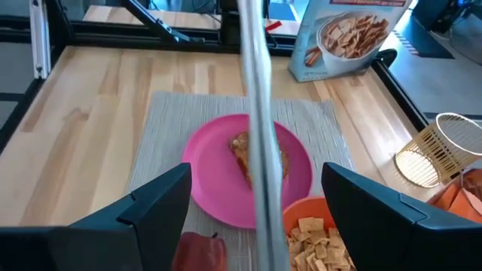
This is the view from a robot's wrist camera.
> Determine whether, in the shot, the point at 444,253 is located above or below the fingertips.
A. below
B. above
A
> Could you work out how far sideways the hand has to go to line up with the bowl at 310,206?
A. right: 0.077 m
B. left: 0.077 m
A
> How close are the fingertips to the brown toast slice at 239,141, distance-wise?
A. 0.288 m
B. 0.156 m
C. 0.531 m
A
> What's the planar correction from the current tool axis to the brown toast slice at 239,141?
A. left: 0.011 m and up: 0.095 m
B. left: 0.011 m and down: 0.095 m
B
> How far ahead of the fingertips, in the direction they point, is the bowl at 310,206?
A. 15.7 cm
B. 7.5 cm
A
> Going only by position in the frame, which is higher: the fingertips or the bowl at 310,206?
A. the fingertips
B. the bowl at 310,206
A
